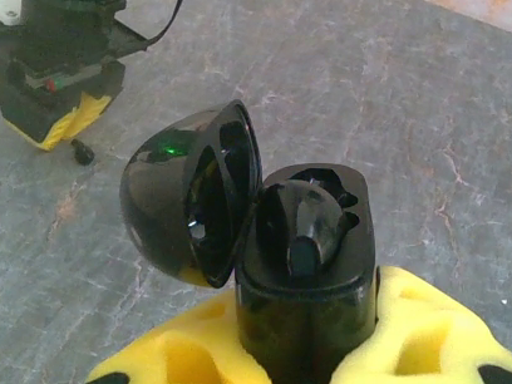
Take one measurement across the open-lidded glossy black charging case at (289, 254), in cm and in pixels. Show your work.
Real size ≈ 4.2 cm
Endpoints: (170, 128), (368, 337)
Apparent size = sqrt((368 - 170)^2 + (337 - 128)^2) = 288 px
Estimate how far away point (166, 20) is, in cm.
57.4
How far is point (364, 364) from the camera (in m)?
0.06
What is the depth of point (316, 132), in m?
0.45
